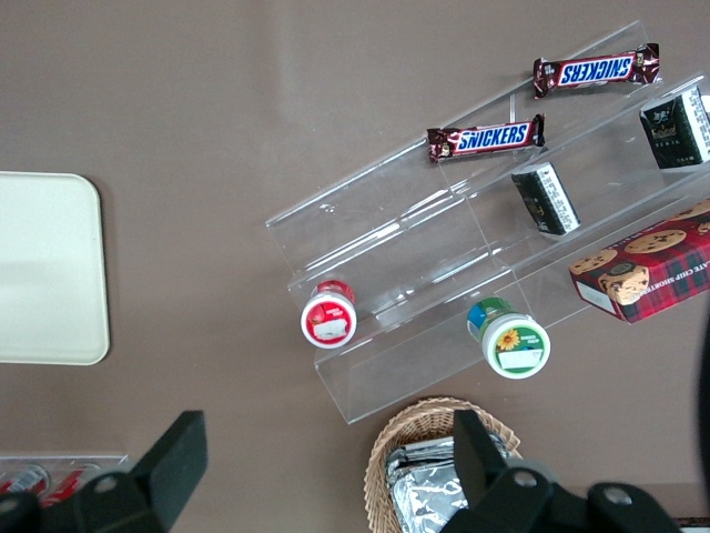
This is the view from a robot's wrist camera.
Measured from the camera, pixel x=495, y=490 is 9.6 centimeters away.
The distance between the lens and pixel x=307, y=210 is 57.0 centimeters.
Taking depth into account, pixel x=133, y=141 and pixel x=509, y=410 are 61.7 centimeters apart.
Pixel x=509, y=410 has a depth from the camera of 62.2 centimeters.
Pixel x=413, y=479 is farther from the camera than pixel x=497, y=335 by 18.6 centimeters.
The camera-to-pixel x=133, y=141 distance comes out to 55.8 centimeters.
